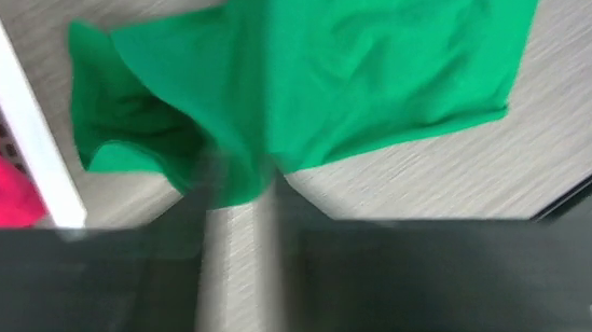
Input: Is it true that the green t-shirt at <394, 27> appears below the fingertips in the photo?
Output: no
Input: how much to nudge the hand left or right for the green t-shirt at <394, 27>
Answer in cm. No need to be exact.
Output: right by 11
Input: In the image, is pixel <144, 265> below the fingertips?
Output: yes
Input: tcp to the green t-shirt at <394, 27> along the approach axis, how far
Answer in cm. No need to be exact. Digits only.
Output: 18
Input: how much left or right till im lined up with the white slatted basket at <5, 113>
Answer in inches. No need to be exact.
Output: left by 5
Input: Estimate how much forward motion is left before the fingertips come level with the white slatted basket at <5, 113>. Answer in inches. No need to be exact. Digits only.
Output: 2
